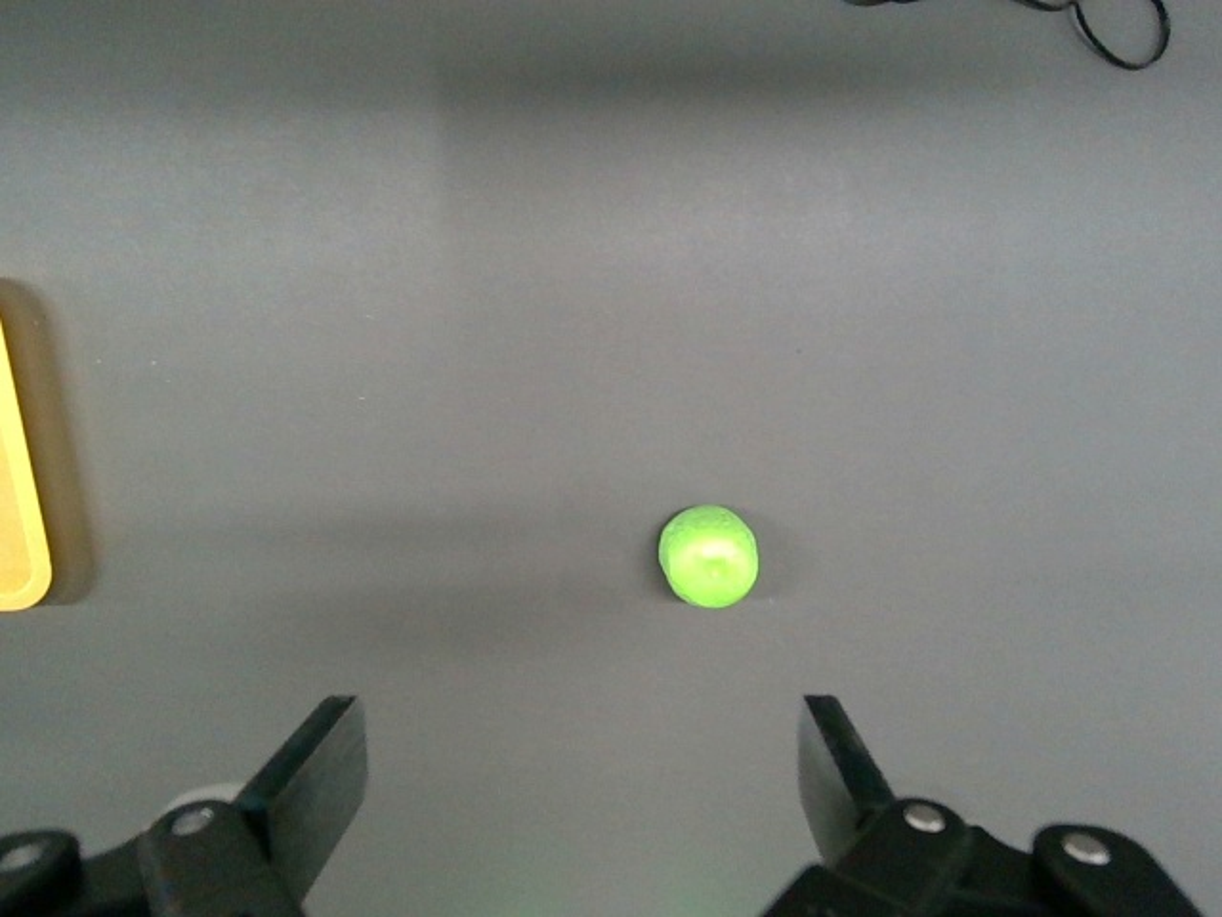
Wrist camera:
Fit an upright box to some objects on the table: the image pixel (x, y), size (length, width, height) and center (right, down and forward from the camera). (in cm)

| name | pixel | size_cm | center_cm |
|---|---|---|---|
| green ball | [707, 554] | [7.0, 6.6, 6.8] | [7.2, 6.8, 56.9] |

